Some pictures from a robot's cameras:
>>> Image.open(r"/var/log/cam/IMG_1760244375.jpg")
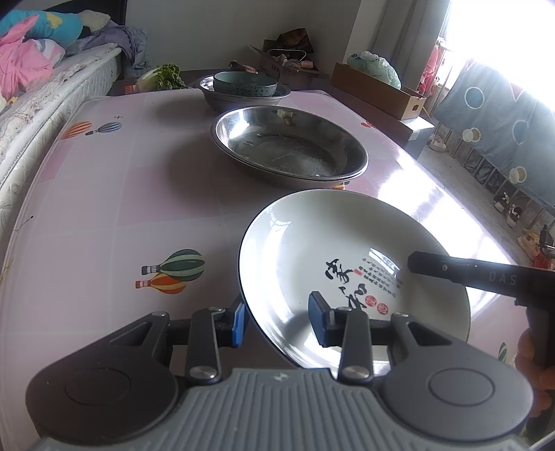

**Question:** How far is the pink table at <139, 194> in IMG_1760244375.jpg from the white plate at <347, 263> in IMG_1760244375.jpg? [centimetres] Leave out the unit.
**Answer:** 21.1

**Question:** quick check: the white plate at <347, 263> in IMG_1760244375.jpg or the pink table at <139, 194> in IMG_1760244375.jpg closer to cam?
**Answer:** white plate

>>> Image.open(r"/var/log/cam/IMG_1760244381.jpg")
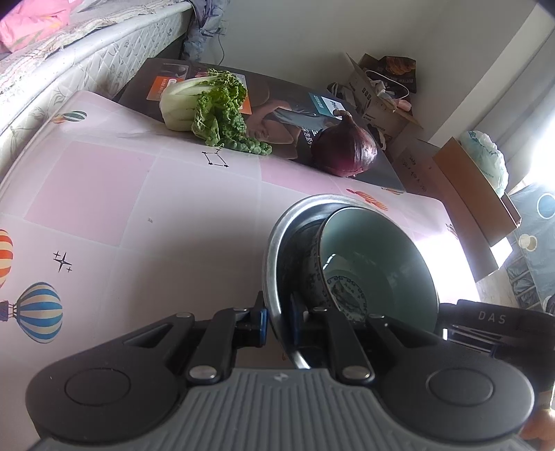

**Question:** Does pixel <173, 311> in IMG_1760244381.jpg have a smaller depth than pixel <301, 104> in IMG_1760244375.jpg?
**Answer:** yes

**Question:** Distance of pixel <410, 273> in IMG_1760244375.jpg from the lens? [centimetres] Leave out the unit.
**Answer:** 20.4

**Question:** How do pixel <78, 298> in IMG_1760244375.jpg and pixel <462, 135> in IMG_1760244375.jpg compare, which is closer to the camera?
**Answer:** pixel <78, 298> in IMG_1760244375.jpg

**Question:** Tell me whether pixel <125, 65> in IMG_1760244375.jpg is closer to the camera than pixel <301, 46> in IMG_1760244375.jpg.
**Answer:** yes

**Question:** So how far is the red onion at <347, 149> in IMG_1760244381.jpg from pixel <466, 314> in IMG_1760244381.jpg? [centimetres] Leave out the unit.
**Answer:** 27.3

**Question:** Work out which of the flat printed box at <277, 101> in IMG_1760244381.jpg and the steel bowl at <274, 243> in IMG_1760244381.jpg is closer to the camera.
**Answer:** steel bowl

